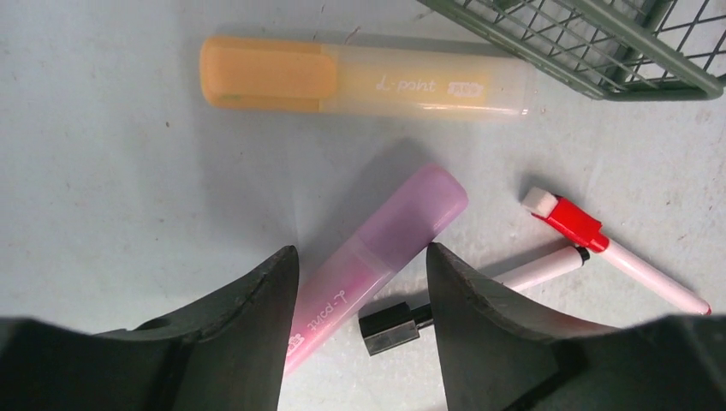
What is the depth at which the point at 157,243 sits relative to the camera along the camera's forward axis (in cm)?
14.6

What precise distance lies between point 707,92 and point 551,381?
0.343 feet

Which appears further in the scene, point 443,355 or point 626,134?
point 626,134

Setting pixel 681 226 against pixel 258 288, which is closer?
pixel 258 288

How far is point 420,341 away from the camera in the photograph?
169 mm

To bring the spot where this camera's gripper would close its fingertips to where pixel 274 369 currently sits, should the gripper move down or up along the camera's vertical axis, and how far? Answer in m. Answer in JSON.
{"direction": "down", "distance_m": 0.030}

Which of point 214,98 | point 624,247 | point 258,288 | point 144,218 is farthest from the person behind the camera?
point 624,247

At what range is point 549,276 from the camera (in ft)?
0.533

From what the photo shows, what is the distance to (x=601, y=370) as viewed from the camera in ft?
0.142

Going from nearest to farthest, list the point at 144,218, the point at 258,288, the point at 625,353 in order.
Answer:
the point at 625,353
the point at 258,288
the point at 144,218

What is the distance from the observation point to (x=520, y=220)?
15.9 centimetres

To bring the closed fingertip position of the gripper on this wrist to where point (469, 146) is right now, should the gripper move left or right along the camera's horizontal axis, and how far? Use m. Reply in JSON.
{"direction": "right", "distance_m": 0.044}

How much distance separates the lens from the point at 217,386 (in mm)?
68

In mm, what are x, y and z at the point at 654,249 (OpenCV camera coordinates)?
(135, 20, 170)

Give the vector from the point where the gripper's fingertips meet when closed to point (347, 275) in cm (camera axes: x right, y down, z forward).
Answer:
(-0.5, 0.8, -1.1)

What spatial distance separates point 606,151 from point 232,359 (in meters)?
0.163

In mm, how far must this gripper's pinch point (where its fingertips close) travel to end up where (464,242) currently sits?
46

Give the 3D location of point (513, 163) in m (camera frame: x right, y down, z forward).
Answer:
(0.062, -0.018, 0.153)

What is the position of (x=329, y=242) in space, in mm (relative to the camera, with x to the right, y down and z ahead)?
(-15, 15, 153)

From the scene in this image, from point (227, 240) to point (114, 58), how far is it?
7.6 centimetres

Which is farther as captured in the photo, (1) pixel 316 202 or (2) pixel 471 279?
(1) pixel 316 202

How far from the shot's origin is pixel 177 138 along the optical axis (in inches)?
5.38

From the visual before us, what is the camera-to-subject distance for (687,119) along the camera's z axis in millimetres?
156

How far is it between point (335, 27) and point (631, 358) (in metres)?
0.131

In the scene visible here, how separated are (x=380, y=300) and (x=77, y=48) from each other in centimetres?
14.8

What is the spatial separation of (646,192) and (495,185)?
72 mm

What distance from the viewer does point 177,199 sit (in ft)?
0.467
